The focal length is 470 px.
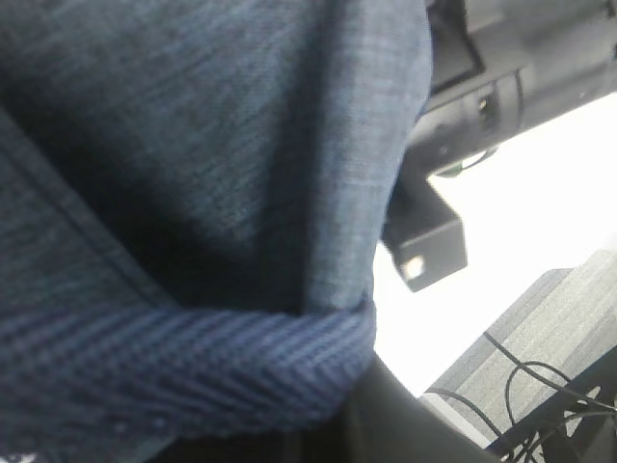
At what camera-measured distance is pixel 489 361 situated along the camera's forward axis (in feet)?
4.478

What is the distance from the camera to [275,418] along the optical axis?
0.071 meters

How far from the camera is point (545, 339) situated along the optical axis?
4.855 ft

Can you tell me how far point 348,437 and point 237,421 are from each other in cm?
1.7

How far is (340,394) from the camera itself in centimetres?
8.1

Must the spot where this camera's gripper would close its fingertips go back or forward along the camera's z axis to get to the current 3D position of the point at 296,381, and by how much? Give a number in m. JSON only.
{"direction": "back", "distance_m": 0.046}

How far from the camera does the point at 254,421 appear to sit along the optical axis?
0.071 m

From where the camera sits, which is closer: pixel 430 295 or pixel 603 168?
pixel 430 295

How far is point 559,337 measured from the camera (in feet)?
4.967

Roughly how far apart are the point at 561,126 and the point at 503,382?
46.60 inches

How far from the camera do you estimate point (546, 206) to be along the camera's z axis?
40.7cm

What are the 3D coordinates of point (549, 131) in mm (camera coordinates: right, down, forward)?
(204, -71, 406)

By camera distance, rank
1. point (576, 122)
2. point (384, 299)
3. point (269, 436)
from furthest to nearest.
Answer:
point (576, 122) > point (384, 299) > point (269, 436)

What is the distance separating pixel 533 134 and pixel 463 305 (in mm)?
156

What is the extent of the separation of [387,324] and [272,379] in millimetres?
265

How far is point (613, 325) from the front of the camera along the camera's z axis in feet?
5.507

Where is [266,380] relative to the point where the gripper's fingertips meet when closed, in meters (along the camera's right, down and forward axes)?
(-0.009, -0.010, -0.048)

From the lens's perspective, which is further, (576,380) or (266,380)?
(576,380)

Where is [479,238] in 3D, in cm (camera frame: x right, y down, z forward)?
(13.2, 1.8, 36.9)

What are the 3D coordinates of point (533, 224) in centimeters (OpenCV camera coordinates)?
(18.8, 0.7, 39.9)

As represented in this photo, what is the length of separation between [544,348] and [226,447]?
1.640m

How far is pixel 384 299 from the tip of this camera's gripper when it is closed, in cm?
21.2

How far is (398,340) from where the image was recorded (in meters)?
0.332

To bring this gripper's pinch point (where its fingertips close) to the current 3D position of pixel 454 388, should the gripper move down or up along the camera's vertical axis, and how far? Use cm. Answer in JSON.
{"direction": "down", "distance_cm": 43.4}

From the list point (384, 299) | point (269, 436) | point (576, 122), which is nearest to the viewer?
point (269, 436)

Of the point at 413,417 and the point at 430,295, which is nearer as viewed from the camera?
the point at 413,417
